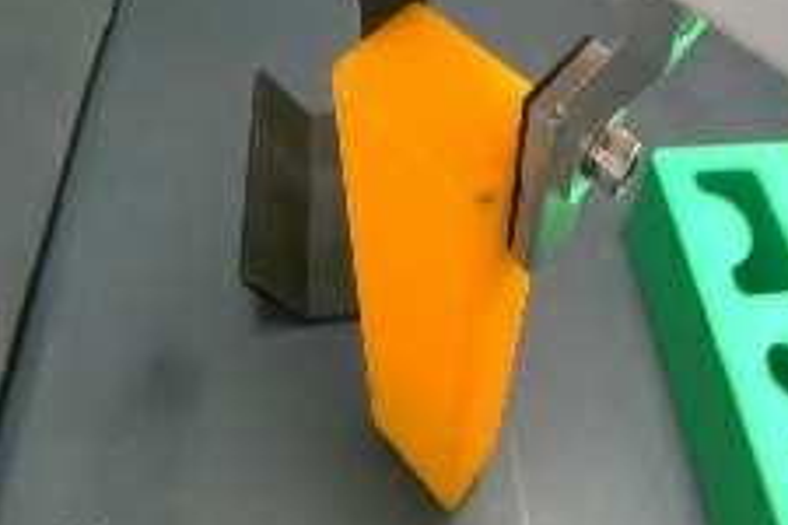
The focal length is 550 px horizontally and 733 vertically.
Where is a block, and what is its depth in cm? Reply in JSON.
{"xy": [429, 117], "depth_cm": 13.6}
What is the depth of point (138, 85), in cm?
37.9
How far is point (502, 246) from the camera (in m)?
0.148
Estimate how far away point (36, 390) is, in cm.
27.5
